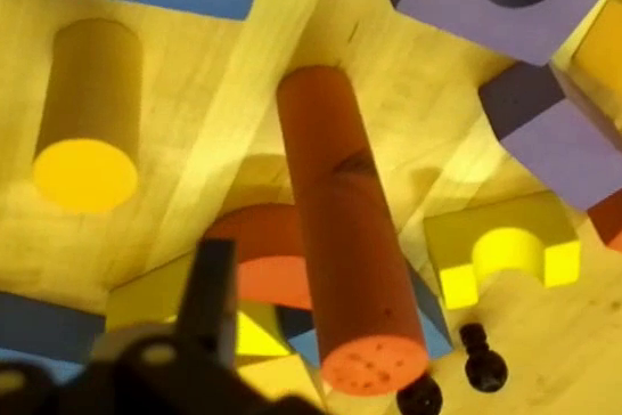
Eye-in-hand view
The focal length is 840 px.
Query: Which word wrongly describes where the tall red cylinder at x=367, y=322 is relative to the yellow cylinder at x=83, y=168, right or left?
Result: Left.
Query: If the camera's view of one object were obstructed by the other after lining them up, which would be doing the obstructing, the yellow arch block at x=514, y=233 or the tall red cylinder at x=367, y=322?
Result: The tall red cylinder.
Query: Sweeping your eyes across this photo in one direction, from which side, right or left, should you start so that the tall red cylinder at x=367, y=322 is seen before the yellow cylinder at x=83, y=168?
Result: Right.
Query: Using a depth slice that isolates whichever of the yellow cylinder at x=83, y=168 and the yellow arch block at x=514, y=233 is nearer, would the slice exclude the yellow arch block at x=514, y=233?
Result: Yes.
Query: If the image is read out row by row starting from the top, is the tall red cylinder at x=367, y=322 reached after the yellow arch block at x=514, y=233?
Result: Yes.
Query: Should the operator aim the camera further right or left to frame the yellow arch block at x=514, y=233 in the middle?
Result: Right.
